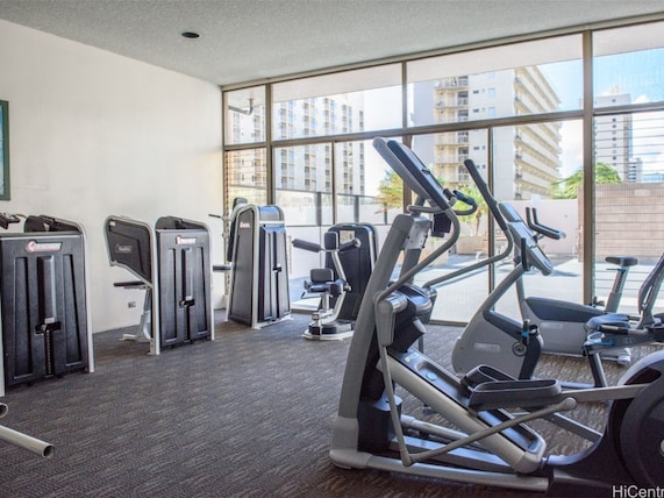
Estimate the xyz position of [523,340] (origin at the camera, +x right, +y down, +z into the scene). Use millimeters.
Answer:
(1176, 559, 3192)

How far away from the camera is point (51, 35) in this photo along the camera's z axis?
16.8 ft

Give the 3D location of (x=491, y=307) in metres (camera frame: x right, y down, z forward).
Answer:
(1.05, 0.39, 3.43)

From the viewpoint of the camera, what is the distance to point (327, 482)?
89.0 inches

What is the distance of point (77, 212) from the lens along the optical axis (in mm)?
5376

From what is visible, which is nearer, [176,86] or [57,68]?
[57,68]

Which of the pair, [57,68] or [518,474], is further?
[57,68]

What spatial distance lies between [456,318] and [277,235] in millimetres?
2212

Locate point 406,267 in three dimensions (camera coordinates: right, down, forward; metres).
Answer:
(0.34, 0.08, 2.38)

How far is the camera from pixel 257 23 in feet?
15.9

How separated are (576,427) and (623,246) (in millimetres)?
3307

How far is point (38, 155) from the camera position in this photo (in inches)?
199

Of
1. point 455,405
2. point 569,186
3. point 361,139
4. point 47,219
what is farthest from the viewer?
point 361,139

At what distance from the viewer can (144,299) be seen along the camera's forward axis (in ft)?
18.6

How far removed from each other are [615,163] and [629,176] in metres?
0.17

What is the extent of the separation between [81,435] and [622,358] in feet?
12.7

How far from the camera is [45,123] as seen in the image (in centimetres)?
512

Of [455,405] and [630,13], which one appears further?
[630,13]

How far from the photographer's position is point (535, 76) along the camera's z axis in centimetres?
527

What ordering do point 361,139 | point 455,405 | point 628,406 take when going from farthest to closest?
point 361,139 > point 455,405 > point 628,406

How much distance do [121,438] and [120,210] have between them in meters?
3.54

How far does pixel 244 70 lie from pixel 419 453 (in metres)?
5.35

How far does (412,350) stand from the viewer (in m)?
2.46
